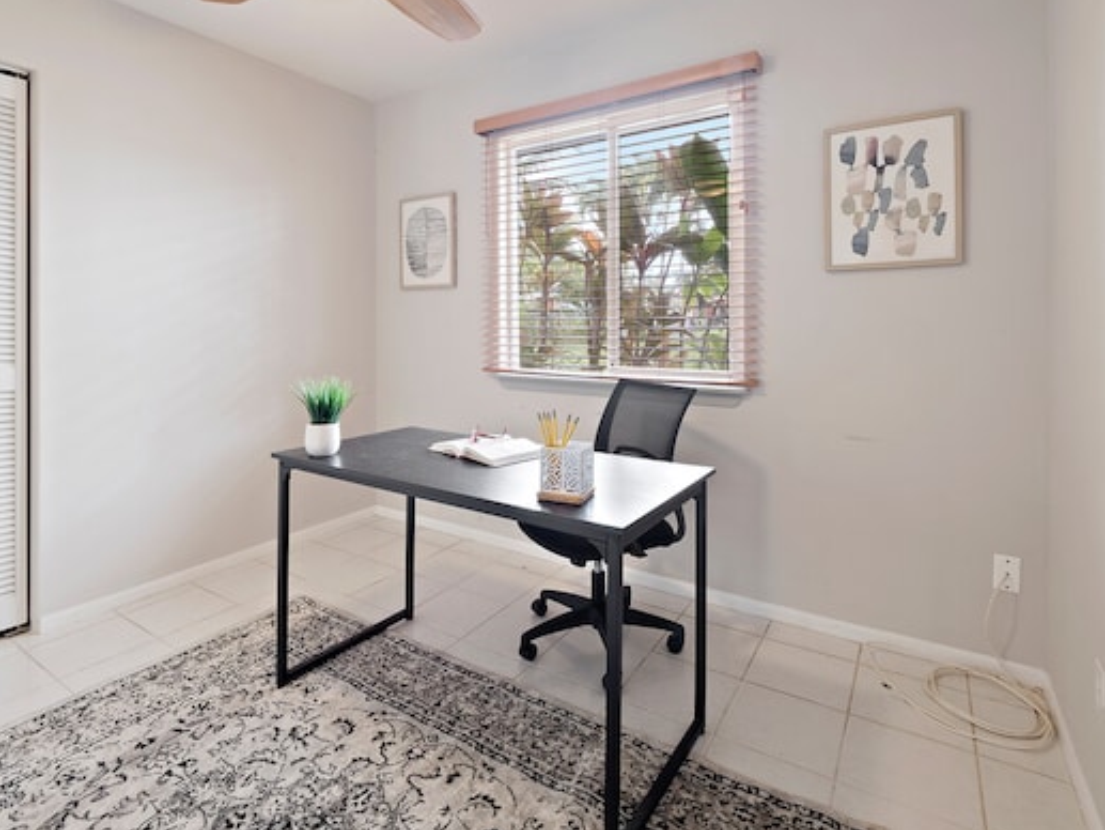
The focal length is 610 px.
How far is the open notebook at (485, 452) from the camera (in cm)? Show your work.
Endpoints: (432, 451), (542, 446)
Actual size ≈ 36.8 cm
Size in pixels = √((542 − 432)² + (451 − 446)²) = 110 px
Distance = focal length × actual size ÷ size in pixels = 610 × 36.8 ÷ 110 = 204.1 cm
